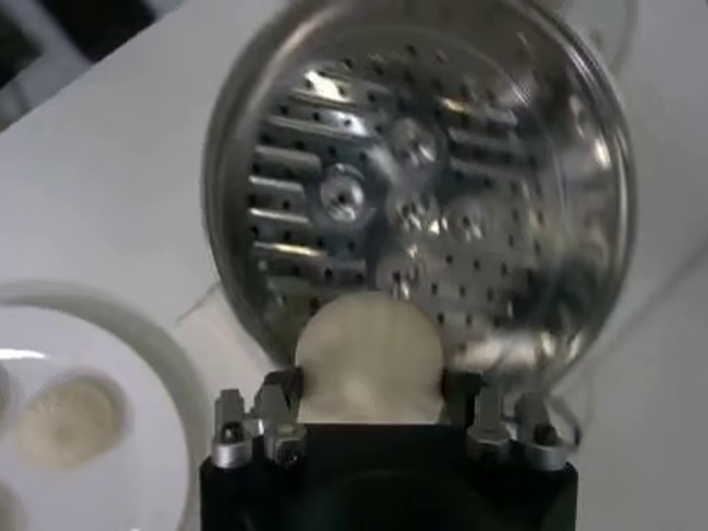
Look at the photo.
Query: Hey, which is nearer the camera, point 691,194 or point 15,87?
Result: Point 691,194
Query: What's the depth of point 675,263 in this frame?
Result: 587 mm
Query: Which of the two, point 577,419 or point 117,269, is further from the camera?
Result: Point 577,419
